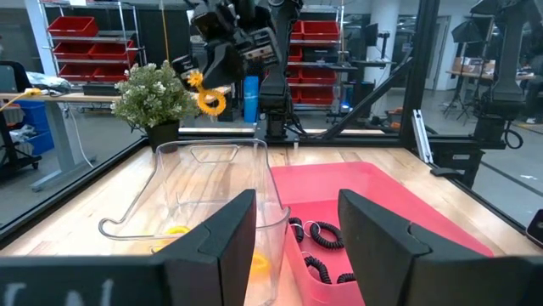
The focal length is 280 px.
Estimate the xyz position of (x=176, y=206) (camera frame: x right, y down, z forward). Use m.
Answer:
(-0.165, 0.086, 0.467)

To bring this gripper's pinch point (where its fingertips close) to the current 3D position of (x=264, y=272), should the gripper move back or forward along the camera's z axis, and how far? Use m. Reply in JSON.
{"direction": "forward", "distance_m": 0.200}

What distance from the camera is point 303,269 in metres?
0.262

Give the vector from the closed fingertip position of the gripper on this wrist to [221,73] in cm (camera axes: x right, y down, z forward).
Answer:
(-8.8, -14.0, 29.4)

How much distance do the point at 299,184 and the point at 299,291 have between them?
196 millimetres

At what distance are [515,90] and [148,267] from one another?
0.801 meters

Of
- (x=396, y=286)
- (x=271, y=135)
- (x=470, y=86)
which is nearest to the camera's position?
(x=396, y=286)

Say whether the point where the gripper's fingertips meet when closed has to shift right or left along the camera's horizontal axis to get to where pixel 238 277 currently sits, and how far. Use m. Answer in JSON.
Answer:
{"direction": "left", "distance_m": 0.020}

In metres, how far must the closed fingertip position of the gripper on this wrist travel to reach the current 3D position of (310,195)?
0.378

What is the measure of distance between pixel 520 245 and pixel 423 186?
7.33 inches

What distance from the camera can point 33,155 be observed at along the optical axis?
8.316ft

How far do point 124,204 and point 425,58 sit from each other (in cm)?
73.3

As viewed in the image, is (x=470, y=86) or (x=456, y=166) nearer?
(x=456, y=166)

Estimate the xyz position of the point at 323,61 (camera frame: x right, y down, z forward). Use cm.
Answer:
(63.0, -118.8, 347.2)

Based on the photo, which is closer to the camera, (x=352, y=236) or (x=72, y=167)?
(x=352, y=236)

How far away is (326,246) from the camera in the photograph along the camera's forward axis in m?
0.365

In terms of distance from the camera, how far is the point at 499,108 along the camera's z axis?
24.54 inches

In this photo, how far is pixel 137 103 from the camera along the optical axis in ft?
2.083

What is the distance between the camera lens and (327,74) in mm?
3510

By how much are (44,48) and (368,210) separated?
202.43 inches

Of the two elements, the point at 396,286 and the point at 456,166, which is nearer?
the point at 396,286

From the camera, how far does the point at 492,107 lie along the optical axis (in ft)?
2.067

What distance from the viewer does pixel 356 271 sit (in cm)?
8.9

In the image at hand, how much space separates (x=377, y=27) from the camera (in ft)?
11.894

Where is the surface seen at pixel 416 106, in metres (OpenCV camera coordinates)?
(0.365, -0.126, 0.701)

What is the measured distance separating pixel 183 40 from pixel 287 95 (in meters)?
3.532

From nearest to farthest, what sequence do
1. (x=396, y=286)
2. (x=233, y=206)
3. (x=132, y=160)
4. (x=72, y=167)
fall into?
(x=396, y=286) → (x=233, y=206) → (x=132, y=160) → (x=72, y=167)
